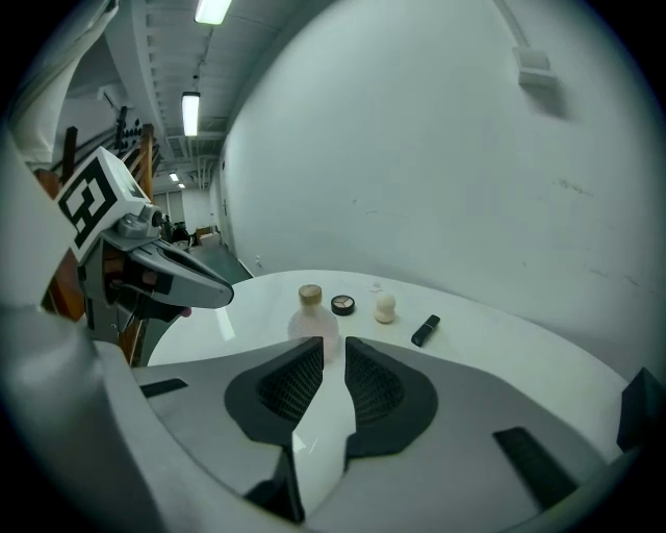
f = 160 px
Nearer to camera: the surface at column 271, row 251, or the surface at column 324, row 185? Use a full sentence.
Out of the surface at column 271, row 251 and the surface at column 324, row 185, closest to the camera is the surface at column 324, row 185.
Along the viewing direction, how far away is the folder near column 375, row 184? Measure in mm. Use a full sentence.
I don't see any folder in this image.
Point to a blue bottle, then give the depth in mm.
I don't see any blue bottle in this image.
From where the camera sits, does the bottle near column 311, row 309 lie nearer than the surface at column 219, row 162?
Yes
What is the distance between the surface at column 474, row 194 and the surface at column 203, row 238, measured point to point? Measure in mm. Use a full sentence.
From the surface at column 474, row 194 to the surface at column 203, row 238 it is 5941 millimetres.
